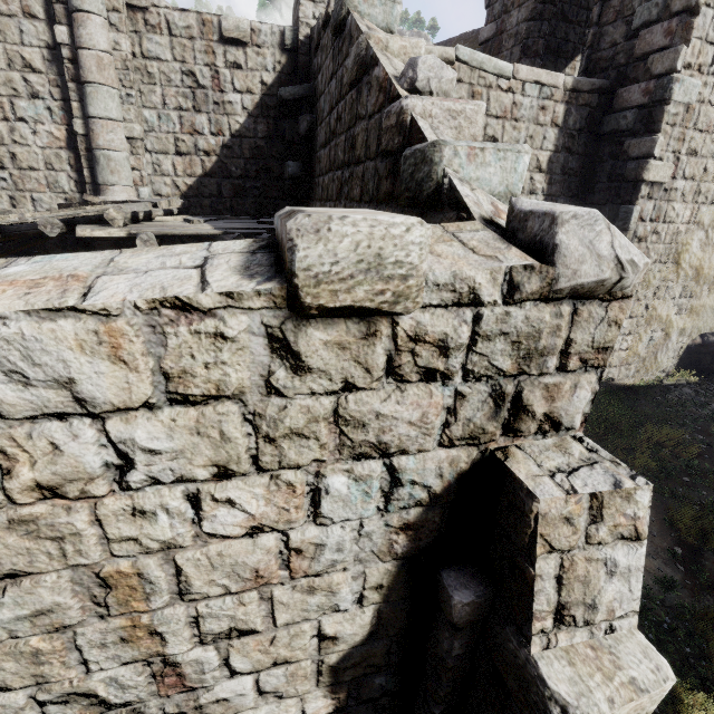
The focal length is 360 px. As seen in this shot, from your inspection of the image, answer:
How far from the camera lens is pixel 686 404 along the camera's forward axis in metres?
8.56

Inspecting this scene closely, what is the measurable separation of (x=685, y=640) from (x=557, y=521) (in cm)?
488

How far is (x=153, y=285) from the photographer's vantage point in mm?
1607

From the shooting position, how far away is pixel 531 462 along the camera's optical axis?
2.27 m

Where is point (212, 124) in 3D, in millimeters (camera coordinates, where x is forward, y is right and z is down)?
(8914, -3607, -5808)

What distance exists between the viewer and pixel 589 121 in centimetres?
741

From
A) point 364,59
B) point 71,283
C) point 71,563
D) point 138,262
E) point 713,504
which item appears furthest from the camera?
point 713,504

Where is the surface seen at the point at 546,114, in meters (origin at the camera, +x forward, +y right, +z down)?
(7.03, 3.72, -4.78)

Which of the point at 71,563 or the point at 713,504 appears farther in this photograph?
the point at 713,504

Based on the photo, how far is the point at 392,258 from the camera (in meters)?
1.62

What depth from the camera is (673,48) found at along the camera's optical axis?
6195 mm

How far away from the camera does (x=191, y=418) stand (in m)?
1.78

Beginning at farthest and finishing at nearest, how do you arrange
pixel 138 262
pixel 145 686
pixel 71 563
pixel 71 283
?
pixel 145 686 → pixel 71 563 → pixel 138 262 → pixel 71 283

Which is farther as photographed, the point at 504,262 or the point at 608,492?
the point at 608,492

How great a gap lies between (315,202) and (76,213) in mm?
4537

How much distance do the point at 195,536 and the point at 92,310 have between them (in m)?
1.38

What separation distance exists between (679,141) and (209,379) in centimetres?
951

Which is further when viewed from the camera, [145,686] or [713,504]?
[713,504]

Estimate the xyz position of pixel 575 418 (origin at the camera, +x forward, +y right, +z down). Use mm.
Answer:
(2496, 1525, 433)

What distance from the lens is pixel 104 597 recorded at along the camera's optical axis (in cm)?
209

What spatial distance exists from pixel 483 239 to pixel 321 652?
3.28 m

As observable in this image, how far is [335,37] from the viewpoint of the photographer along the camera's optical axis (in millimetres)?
5645

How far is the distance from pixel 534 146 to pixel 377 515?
796cm
